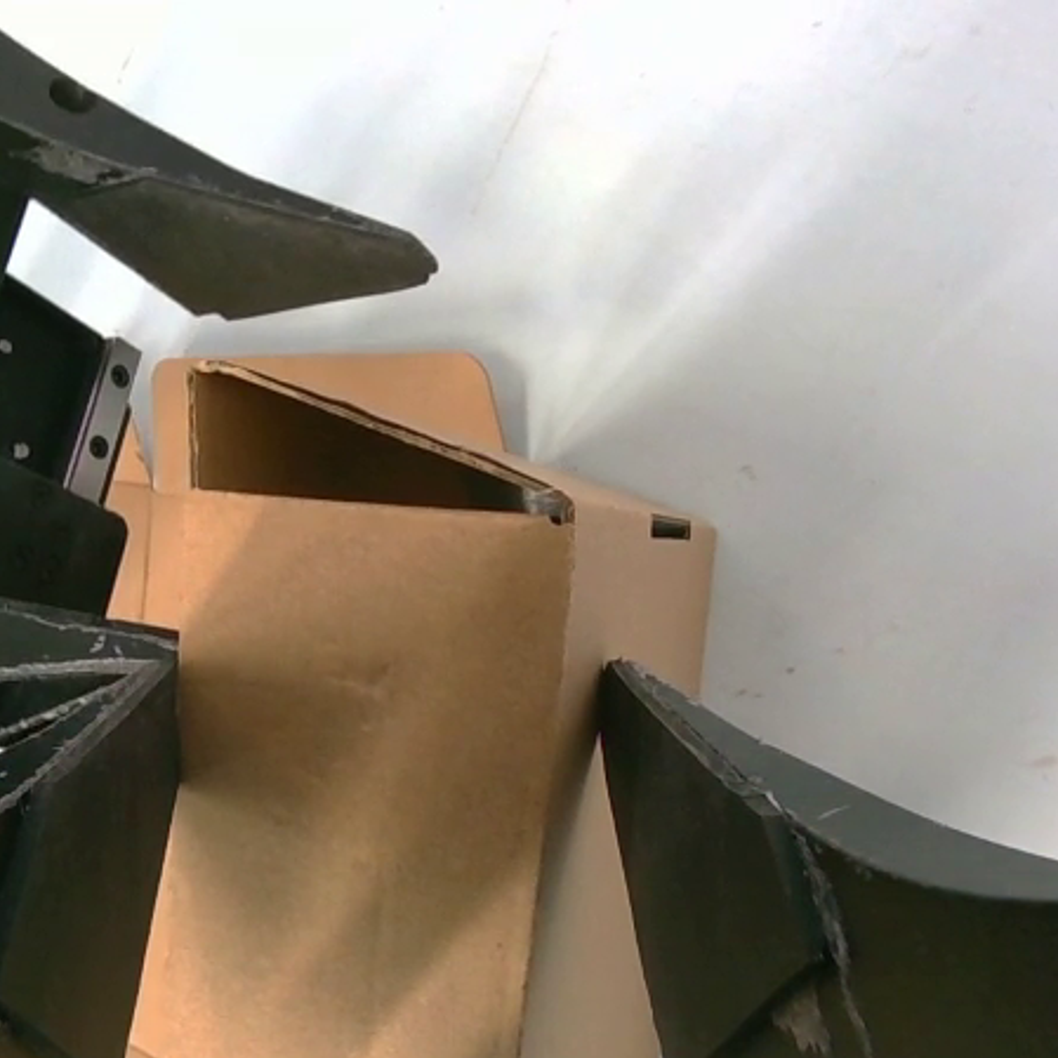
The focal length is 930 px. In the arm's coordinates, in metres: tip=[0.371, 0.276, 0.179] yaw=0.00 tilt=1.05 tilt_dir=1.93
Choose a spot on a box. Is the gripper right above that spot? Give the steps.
Box: pixel (392, 943)
Where the gripper would land: (392, 676)
Error right in the picture ≈ 0.011 m
Error up in the picture ≈ -0.035 m
Picture right, in the arm's axes = (cos(yaw), sin(yaw)) = (cos(0.00), sin(0.00)) = (1.000, 0.000)
Picture up, in the arm's axes = (-sin(yaw), cos(yaw)) = (0.000, 1.000)
Move = error right × picture right + error up × picture up = 0.011 × (1.000, 0.000) + (-0.035) × (0.000, 1.000) = (0.011, -0.035) m
Goal = tip + move = (0.371, 0.276) + (0.011, -0.035) = (0.382, 0.241) m
Length of the move = √(0.011² + (-0.035)²) = 0.037 m
Lined up (within 0.02 m)? 0.037 ≥ 0.02, so no
